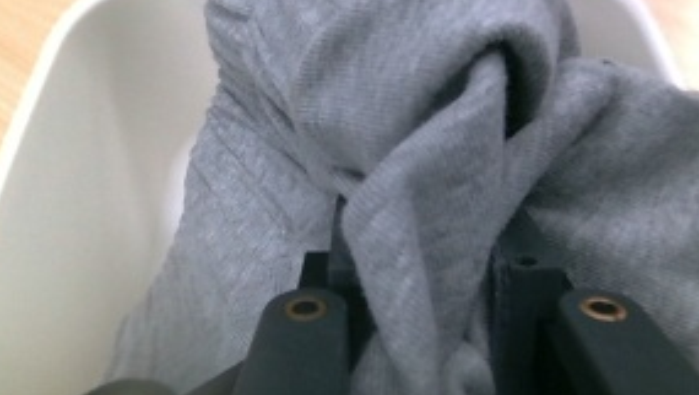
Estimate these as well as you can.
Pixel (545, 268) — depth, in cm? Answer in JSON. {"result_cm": 7.6}
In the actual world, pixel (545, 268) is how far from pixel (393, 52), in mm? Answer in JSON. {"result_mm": 41}
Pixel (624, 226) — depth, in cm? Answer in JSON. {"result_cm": 9.3}
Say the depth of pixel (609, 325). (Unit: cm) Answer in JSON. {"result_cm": 6.7}
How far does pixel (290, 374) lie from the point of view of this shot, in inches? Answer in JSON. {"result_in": 2.4}
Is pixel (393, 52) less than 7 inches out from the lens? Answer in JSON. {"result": true}
